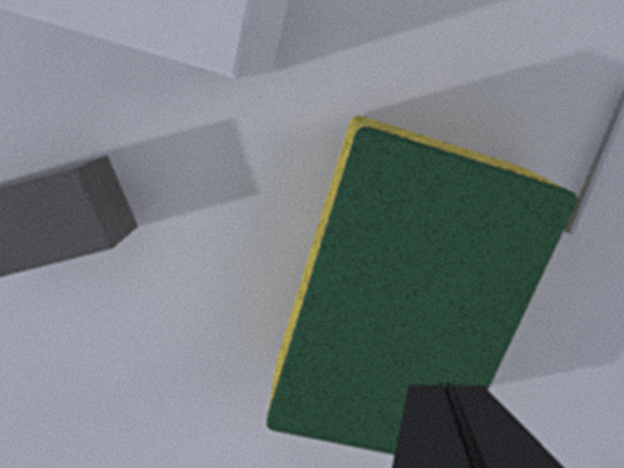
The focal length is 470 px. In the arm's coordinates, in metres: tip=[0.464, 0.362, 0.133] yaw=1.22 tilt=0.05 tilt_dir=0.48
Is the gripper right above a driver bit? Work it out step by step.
Driver bit: pixel (601, 154)
Going straight down, the gripper lands at: (412, 327)
Error right in the picture ≈ 0.071 m
Error up in the picture ≈ 0.048 m
Picture right, in the arm's axes = (cos(yaw), sin(yaw)) = (cos(1.22), sin(1.22)) = (0.344, 0.939)
Picture up, in the arm's axes = (-sin(yaw), cos(yaw)) = (-0.939, 0.344)
Move = error right · picture right + error up · picture up = 0.071 · (0.344, 0.939) + 0.048 · (-0.939, 0.344) = (-0.021, 0.083) m
Goal = tip + move = (0.464, 0.362) + (-0.021, 0.083) = (0.443, 0.445) m
Distance to move = √((-0.021)² + 0.083²) = 0.086 m
Lined up (within 0.02 m)? 0.086 ≥ 0.02, so no
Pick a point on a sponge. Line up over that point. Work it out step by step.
Sponge: pixel (410, 281)
Going straight down, the gripper lands at: (412, 327)
Error right in the picture ≈ -0.002 m
Error up in the picture ≈ 0.016 m
Picture right, in the arm's axes = (cos(yaw), sin(yaw)) = (cos(1.22), sin(1.22)) = (0.344, 0.939)
Picture up, in the arm's axes = (-sin(yaw), cos(yaw)) = (-0.939, 0.344)
Move = error right · picture right + error up · picture up = -0.002 · (0.344, 0.939) + 0.016 · (-0.939, 0.344) = (-0.016, 0.004) m
Goal = tip + move = (0.464, 0.362) + (-0.016, 0.004) = (0.448, 0.366) m
Distance to move = √((-0.016)² + 0.004²) = 0.016 m
Lined up before the move (within 0.02 m)? 0.016 < 0.02, so yes
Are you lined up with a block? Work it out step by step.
Block: pixel (40, 218)
Going straight down, the gripper lands at: (412, 327)
Error right in the picture ≈ -0.112 m
Error up in the picture ≈ 0.032 m
Picture right, in the arm's axes = (cos(yaw), sin(yaw)) = (cos(1.22), sin(1.22)) = (0.344, 0.939)
Picture up, in the arm's axes = (-sin(yaw), cos(yaw)) = (-0.939, 0.344)
Move = error right · picture right + error up · picture up = -0.112 · (0.344, 0.939) + 0.032 · (-0.939, 0.344) = (-0.069, -0.094) m
Goal = tip + move = (0.464, 0.362) + (-0.069, -0.094) = (0.395, 0.268) m
Distance to move = √((-0.069)² + (-0.094)²) = 0.117 m
Lined up (within 0.02 m)? 0.117 ≥ 0.02, so no
